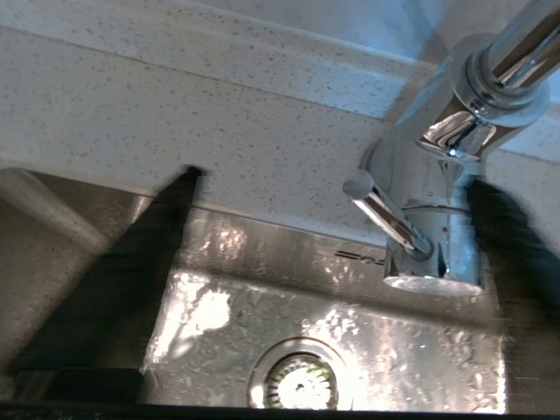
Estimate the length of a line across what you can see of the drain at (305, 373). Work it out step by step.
Actual size ≈ 10.1 cm
Opposite edges: (252, 373), (346, 373)
Size in the image = 346 - 252 = 94 px
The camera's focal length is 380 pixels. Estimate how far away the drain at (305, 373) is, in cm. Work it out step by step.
Distance from the camera = focal length · actual size / size in the image = 380 · 10.1 / 94 = 40.8 cm
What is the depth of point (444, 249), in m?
0.155
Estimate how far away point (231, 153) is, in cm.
24.5
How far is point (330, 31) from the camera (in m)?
0.206
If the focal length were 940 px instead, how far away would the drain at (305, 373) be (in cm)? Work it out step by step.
Distance from the camera = focal length · actual size / size in the image = 940 · 10.1 / 94 = 101.0 cm
